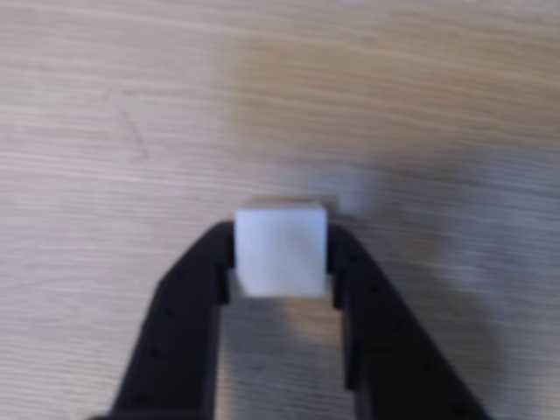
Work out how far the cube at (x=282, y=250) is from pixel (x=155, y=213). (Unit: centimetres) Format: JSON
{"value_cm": 4.4}
